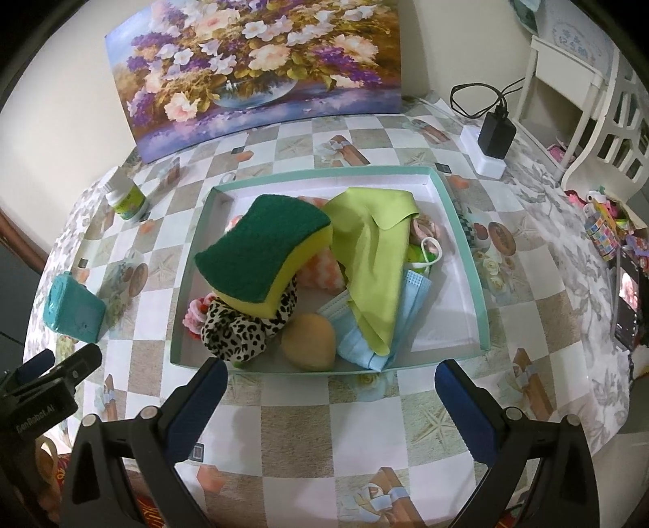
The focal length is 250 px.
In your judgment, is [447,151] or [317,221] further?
[447,151]

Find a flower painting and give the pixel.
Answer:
(259,65)

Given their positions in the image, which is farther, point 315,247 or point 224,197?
point 224,197

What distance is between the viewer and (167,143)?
0.40 metres

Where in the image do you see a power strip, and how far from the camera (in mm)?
(489, 166), 290 mm

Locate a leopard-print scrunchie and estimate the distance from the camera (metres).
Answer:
[239, 329], 0.166 metres

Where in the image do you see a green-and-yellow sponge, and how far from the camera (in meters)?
[264, 252], 0.169 meters

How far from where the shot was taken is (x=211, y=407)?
88mm

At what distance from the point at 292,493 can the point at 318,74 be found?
0.59 metres

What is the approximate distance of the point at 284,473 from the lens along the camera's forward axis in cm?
16.5

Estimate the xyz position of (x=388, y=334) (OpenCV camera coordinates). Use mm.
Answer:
(43, 35, 174)

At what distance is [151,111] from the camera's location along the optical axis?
0.33 meters

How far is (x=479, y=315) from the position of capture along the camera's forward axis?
196mm

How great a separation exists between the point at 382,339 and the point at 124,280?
1.186ft

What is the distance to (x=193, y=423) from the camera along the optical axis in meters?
0.07

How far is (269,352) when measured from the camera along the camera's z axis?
0.22 meters

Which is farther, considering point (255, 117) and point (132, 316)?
point (255, 117)

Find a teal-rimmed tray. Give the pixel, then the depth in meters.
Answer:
[452, 321], 0.215 meters

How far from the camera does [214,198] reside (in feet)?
0.96

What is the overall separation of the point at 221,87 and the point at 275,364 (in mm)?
490

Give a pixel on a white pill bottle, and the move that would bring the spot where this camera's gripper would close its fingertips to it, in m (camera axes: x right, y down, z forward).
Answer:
(125, 199), offset (-0.333, -0.178, 0.158)

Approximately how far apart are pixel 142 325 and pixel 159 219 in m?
0.18

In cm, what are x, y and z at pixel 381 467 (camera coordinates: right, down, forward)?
(4.3, 14.9, 16.3)
